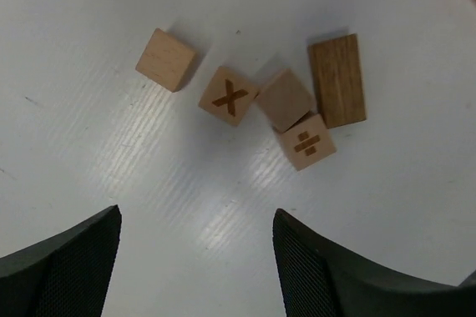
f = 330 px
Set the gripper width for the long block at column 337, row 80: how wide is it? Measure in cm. About 3.2 cm.
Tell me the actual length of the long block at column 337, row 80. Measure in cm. About 6.0 cm.
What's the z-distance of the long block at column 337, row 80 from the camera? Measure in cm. About 22.3 cm.
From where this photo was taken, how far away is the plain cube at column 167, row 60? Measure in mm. About 207 mm.
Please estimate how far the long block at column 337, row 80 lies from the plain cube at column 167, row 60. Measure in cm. About 11.6 cm.
